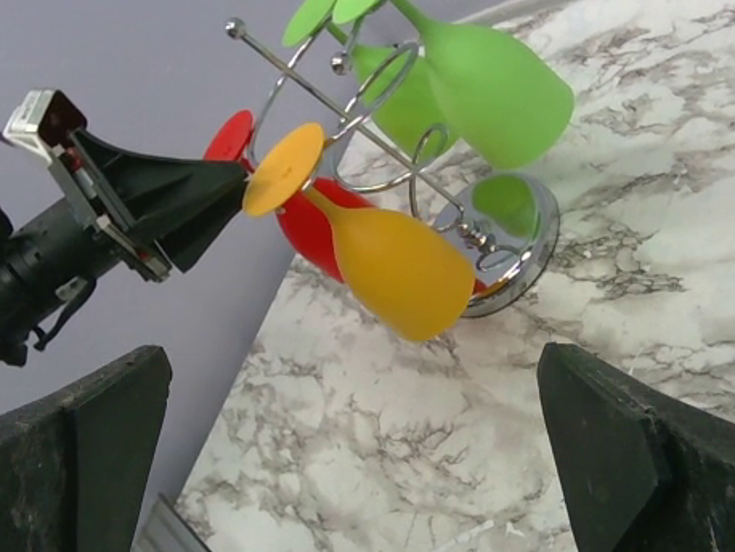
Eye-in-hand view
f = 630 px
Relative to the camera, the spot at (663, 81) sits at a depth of 53.3 centimetres.
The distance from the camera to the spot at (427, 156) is 54.2 centimetres.
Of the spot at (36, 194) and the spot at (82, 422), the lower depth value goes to the spot at (82, 422).
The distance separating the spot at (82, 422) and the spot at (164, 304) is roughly 74.2 centimetres.
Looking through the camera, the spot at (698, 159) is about 47.3 centimetres away.
